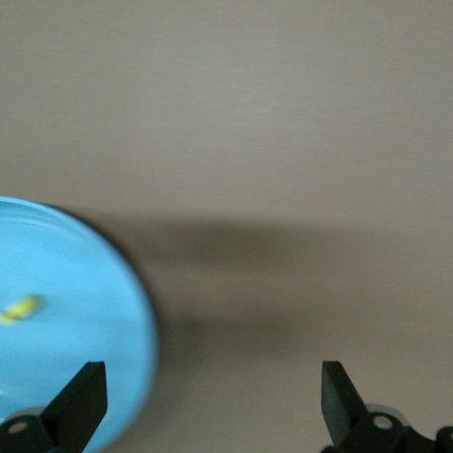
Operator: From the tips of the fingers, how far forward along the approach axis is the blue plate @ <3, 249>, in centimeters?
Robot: Approximately 8.8 centimeters.
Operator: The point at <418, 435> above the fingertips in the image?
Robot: No.
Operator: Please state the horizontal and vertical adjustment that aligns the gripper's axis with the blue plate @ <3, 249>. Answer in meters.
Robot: Go 0.151 meters left and 0.042 meters up.
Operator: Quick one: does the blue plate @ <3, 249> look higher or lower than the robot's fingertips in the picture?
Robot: In the picture, the blue plate @ <3, 249> appears higher than the robot's fingertips.
